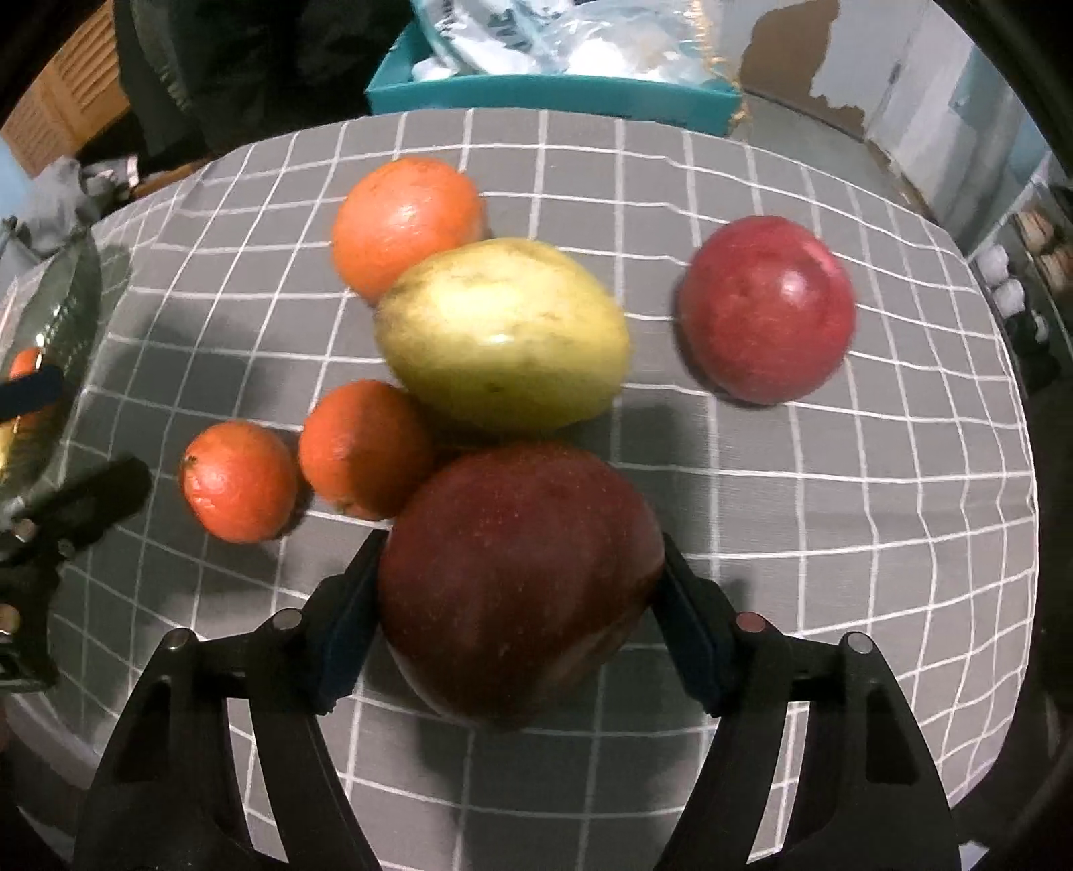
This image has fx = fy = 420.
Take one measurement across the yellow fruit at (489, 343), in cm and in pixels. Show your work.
True span ≈ 6.8 cm
Endpoints: (395, 373), (616, 304)
Span in the image = √((616 − 395)² + (373 − 304)²) = 232 px
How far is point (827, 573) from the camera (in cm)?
12.6
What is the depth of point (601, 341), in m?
0.11
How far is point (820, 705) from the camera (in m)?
0.05
